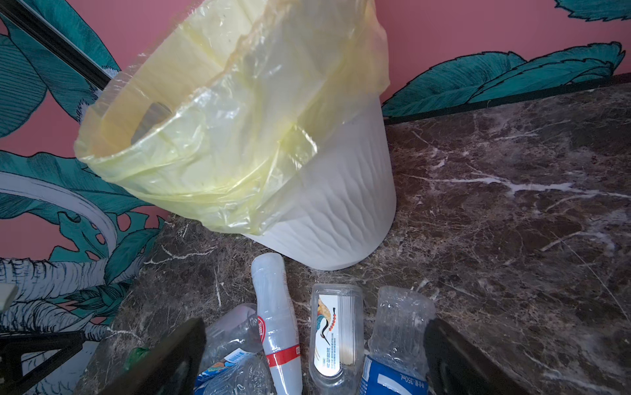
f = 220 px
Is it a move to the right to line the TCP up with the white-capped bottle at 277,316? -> No.
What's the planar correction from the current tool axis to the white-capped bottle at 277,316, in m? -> 0.051 to the left, 0.179 down
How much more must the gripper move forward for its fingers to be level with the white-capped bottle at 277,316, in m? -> 0.146
